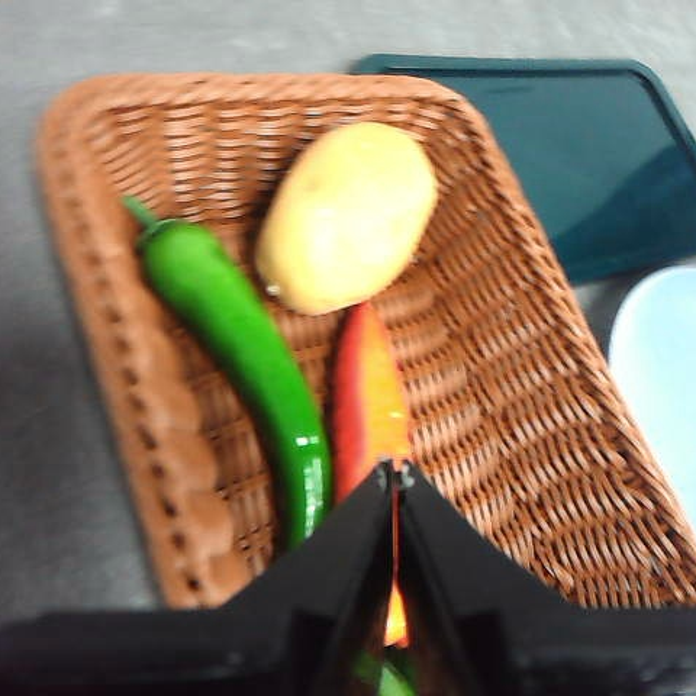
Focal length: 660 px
tool tip to the wicker basket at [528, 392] along axis (inches): 6.3
jaw tips to the green chili pepper forward along the gripper's pointing direction (inches): 4.4
fingertip plane to the dark green tray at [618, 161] (inches): 13.6
gripper lateral delta to the green chili pepper (inches; count right as positive): -2.1
finger alignment to the dark green tray (inches; count right and up as positive): +5.9, +1.3
measured fingertip distance to the carrot (inches): 5.1
sideways offset of the potato from fingertips (inches; use signs: + is right): -0.7
